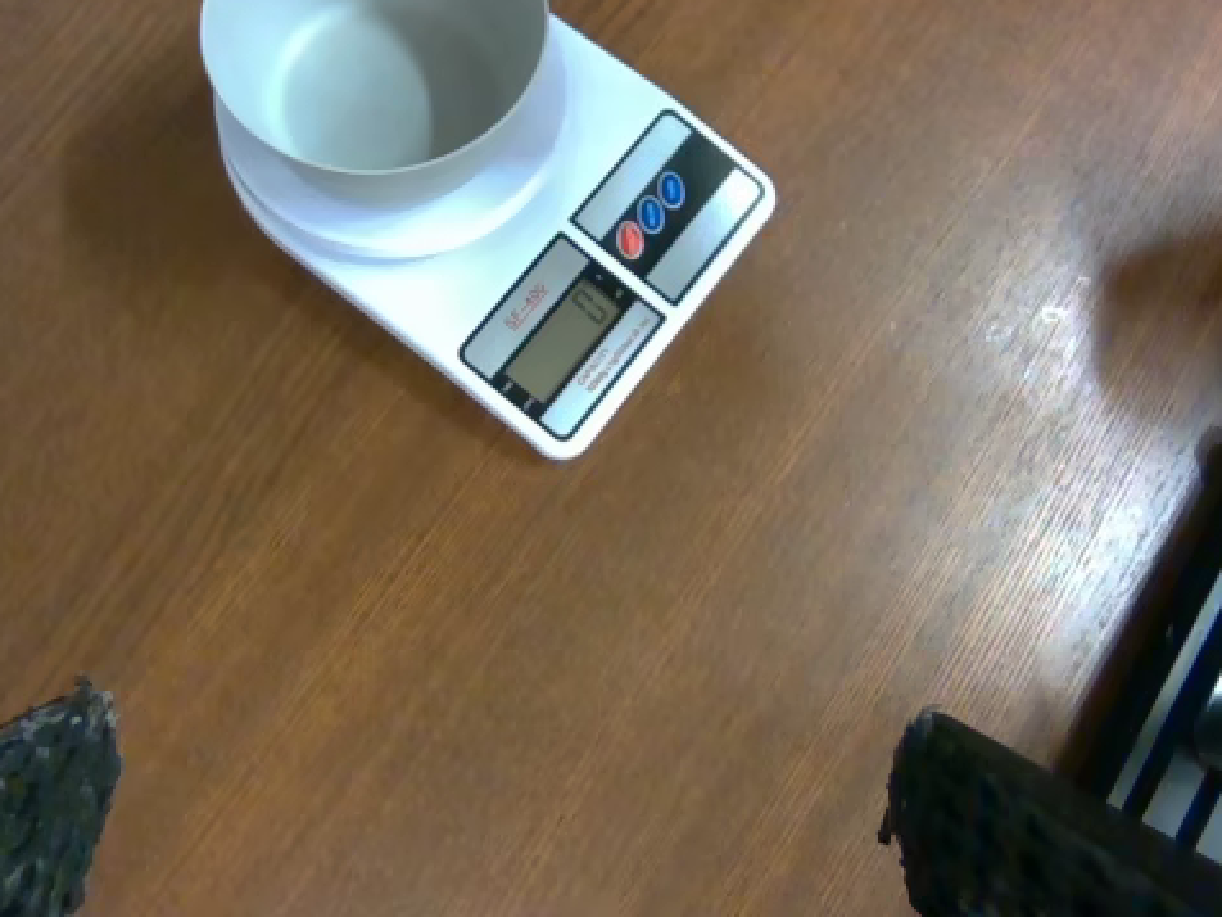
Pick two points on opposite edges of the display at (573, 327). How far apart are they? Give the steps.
Physical size ≈ 5.0 cm
Opposite edges: (524, 387), (601, 294)
Apparent size = √((601 − 524)² + (387 − 294)²) = 121 px
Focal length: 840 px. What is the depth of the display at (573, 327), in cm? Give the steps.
Depth = focal length × physical size / apparent size = 840 × 5.0 / 121 = 34.7 cm
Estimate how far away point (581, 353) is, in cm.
33.2
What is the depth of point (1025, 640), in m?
0.328
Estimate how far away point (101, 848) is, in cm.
30.5
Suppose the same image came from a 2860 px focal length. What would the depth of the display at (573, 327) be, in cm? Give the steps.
Depth = focal length × physical size / apparent size = 2860 × 5.0 / 121 = 118.2 cm
